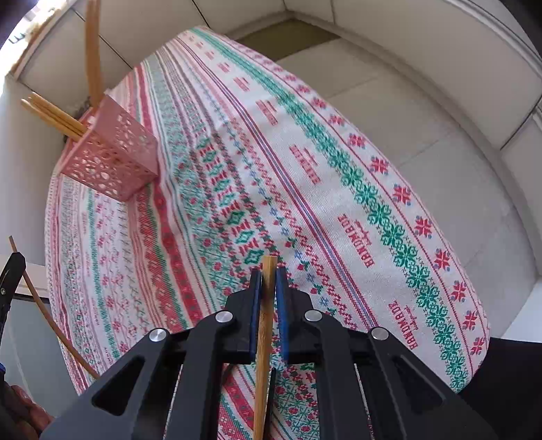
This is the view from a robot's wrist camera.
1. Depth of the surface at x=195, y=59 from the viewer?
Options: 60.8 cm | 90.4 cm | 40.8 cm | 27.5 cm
27.5 cm
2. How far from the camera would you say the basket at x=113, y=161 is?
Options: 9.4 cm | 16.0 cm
16.0 cm
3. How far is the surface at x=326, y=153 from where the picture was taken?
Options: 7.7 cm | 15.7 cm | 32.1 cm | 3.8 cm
15.7 cm
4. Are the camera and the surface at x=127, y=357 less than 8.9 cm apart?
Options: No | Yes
Yes
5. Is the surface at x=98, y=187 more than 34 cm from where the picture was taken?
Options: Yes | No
No
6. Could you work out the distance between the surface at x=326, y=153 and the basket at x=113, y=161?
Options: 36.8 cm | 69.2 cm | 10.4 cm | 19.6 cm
19.6 cm
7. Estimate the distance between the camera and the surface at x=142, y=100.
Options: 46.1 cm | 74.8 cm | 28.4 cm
28.4 cm
